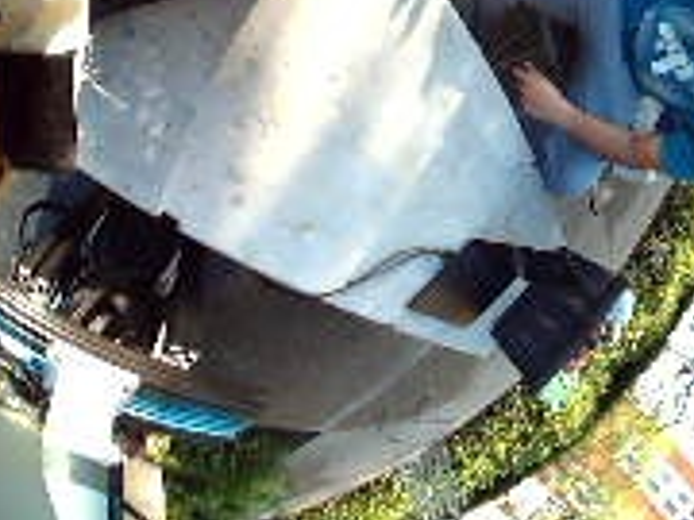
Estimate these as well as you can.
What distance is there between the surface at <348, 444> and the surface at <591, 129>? 337.5 cm.
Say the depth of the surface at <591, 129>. 48.4 cm.
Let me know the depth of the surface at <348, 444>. 293.3 cm.
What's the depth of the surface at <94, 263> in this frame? 51.0 cm.
